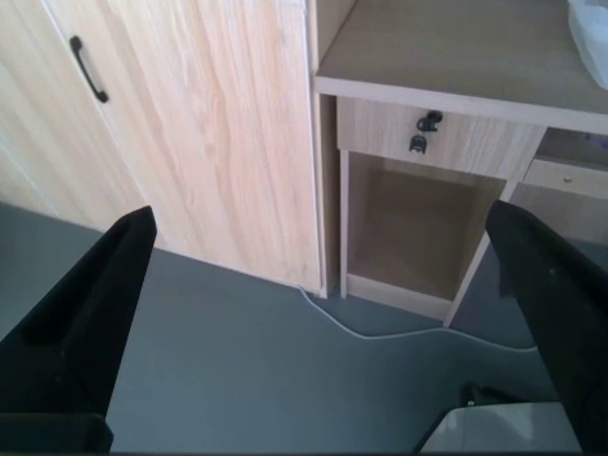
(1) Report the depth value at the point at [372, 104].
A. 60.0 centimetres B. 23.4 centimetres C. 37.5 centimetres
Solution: A
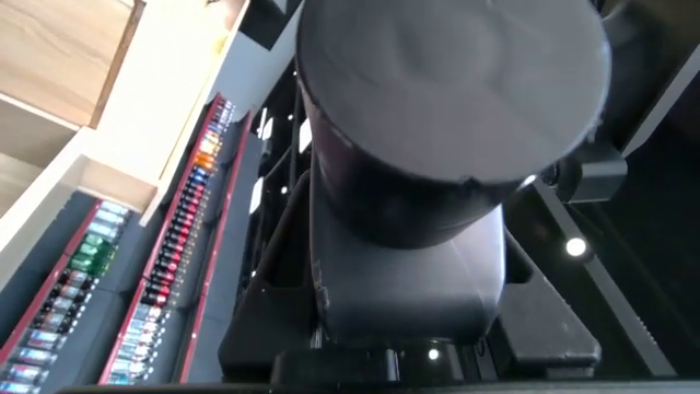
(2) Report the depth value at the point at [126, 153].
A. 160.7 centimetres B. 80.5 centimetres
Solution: B
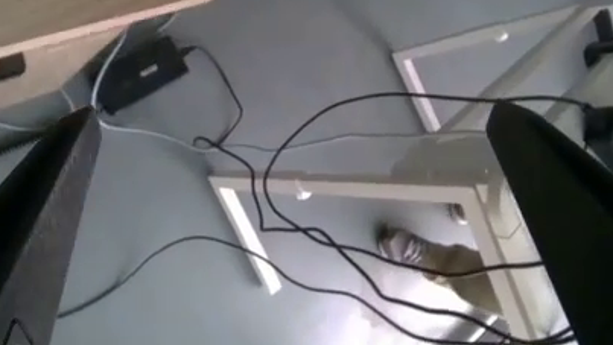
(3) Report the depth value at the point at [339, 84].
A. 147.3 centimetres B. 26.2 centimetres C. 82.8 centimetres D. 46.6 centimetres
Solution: A
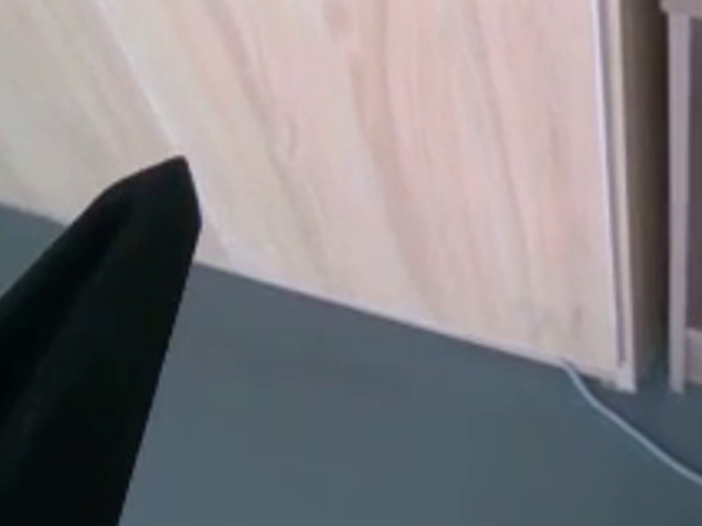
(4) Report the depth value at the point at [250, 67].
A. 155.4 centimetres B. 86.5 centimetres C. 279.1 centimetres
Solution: B
